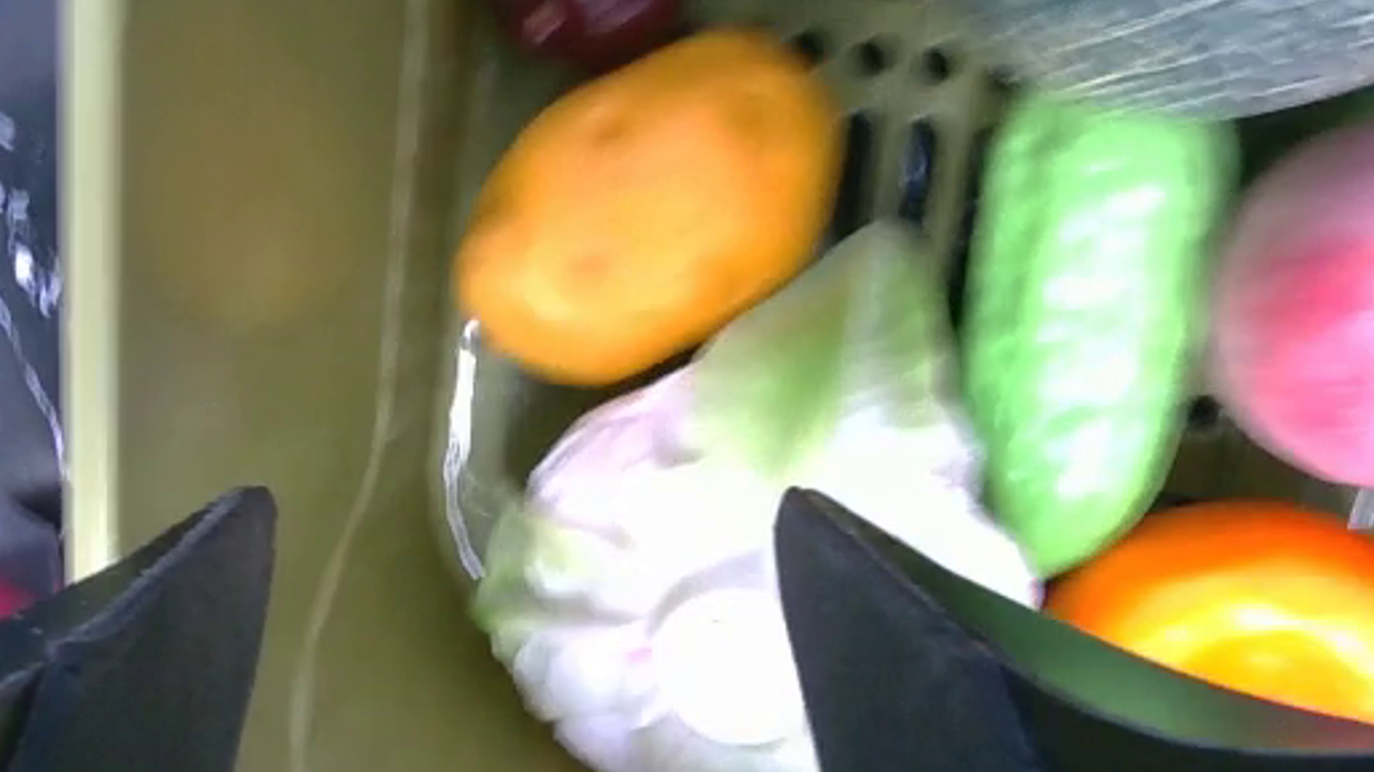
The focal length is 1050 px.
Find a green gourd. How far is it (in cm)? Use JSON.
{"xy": [1102, 204], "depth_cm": 20.9}
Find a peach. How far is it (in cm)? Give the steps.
Location: (1292, 351)
Opposite edges: (1293, 153), (1293, 463)
Span in pixels = 463 - 153 = 310 px
Actual span ≈ 6.0 cm
Distance from the camera = focal length * actual span / span in pixels = 1050 * 6.0 / 310 = 20.3 cm
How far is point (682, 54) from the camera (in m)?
0.222
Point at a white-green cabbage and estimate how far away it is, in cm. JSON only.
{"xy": [626, 597], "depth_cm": 22.0}
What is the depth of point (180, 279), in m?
0.162
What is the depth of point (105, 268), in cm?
14.4
